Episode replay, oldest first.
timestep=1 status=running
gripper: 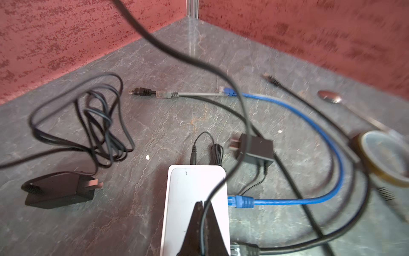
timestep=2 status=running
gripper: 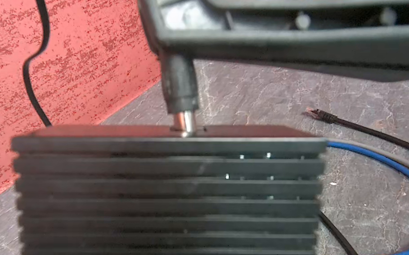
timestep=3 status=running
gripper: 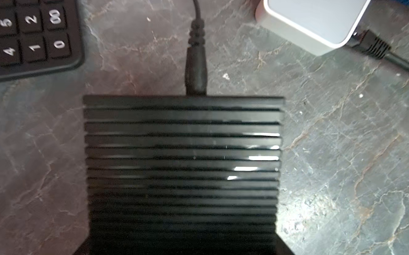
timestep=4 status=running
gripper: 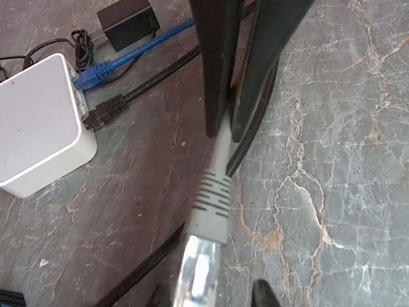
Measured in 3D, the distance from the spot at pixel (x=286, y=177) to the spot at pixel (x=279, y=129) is 3.3 centimetres.
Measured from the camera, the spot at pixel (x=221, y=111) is 11.6 centimetres away.
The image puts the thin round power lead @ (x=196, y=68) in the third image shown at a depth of 7.5 centimetres.
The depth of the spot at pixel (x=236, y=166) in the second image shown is 6.7 centimetres.
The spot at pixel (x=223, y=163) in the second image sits 6.6 centimetres from the camera.
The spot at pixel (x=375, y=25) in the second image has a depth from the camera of 7.1 centimetres.
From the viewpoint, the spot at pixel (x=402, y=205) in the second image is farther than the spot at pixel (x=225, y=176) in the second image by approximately 26.4 centimetres.
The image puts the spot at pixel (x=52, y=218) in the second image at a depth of 6.3 centimetres.
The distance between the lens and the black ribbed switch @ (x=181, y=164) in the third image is 6.9 centimetres.
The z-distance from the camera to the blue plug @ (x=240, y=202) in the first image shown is 17.1 centimetres.
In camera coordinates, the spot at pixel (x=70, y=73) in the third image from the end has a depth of 56.3 centimetres.
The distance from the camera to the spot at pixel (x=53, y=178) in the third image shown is 14.8 centimetres.
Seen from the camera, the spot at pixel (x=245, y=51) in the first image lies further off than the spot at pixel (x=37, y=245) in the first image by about 25.7 centimetres.
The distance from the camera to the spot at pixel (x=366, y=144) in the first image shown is 25.8 centimetres.
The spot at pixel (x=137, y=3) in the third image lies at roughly 16.9 centimetres from the camera.
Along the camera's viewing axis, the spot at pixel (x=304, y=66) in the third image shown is 18.4 centimetres out.
